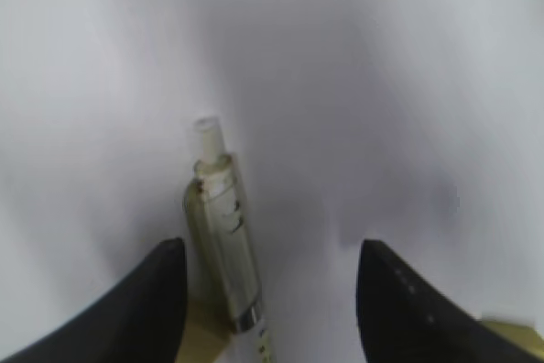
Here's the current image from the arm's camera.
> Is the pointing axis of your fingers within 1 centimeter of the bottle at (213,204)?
no
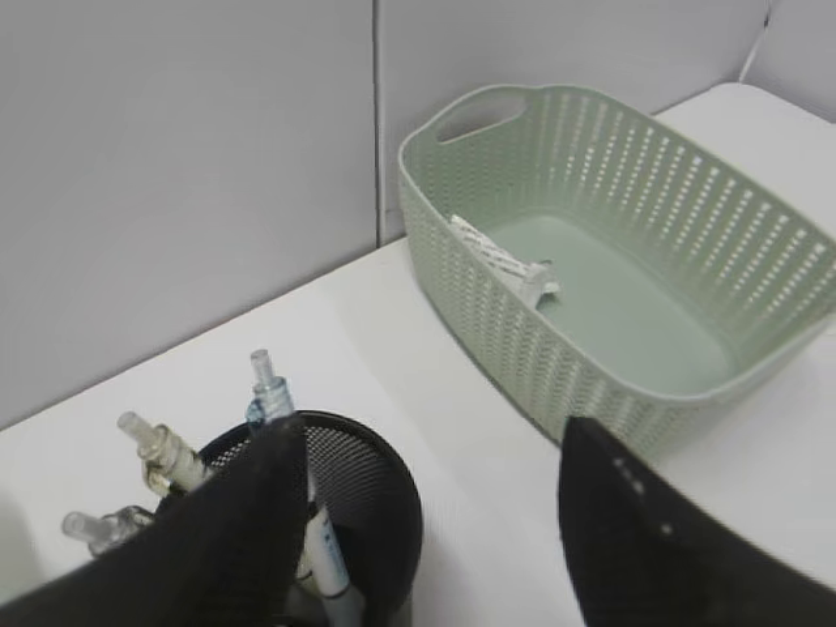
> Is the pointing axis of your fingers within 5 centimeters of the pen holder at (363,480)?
no
